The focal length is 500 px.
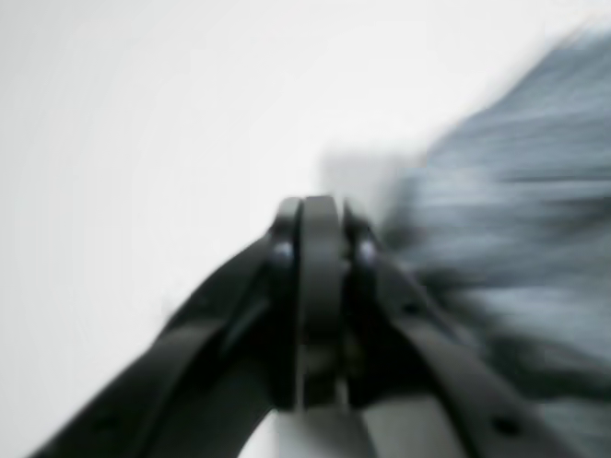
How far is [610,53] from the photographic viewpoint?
199 mm

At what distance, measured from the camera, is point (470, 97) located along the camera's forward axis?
22.0 cm

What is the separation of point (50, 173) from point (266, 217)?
14.2 cm

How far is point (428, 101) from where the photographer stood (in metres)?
0.226

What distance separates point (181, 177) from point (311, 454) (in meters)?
0.156

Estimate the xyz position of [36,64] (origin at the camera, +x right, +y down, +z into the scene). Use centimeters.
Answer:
(-15.9, -9.6, 30.7)

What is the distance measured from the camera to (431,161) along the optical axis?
217 mm

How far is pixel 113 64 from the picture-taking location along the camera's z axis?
28.7 centimetres

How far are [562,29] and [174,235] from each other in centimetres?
20.2

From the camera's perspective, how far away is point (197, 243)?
260 millimetres

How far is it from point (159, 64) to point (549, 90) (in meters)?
0.192

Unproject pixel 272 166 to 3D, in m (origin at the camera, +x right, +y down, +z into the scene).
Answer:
(-0.016, -0.030, 0.249)

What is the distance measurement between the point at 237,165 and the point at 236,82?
0.136ft

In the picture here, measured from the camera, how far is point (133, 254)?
10.79 inches

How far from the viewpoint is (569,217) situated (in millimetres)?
196

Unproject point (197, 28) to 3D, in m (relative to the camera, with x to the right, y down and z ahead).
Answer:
(-0.055, -0.103, 0.268)

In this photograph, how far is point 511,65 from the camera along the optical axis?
0.216 meters
